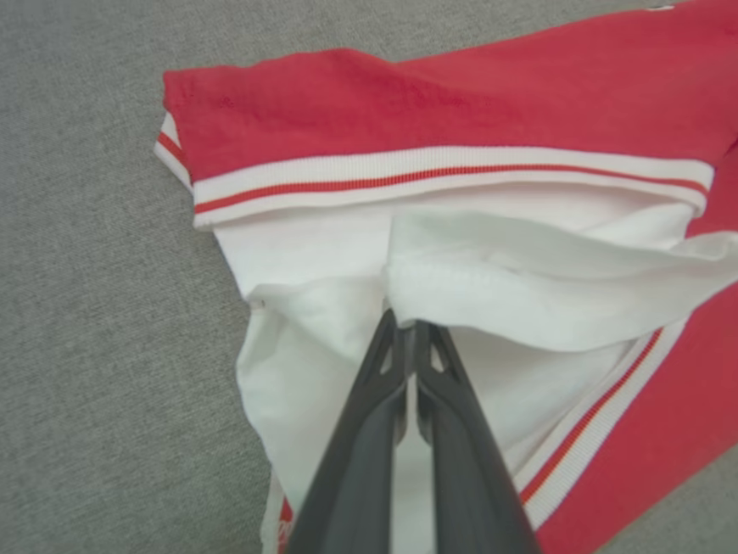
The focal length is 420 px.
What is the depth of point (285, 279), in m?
0.141
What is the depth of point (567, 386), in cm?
13.2
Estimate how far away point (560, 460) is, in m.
0.134
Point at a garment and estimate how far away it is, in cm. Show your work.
Location: (534, 185)
Endpoints: (541, 32), (610, 535)
Apparent span = √((610 - 541)² + (535 - 32)²) = 508 px
Actual span ≈ 19.3 cm
Depth = focal length · actual span / apparent span = 420 · 19.3 / 508 = 16.0 cm
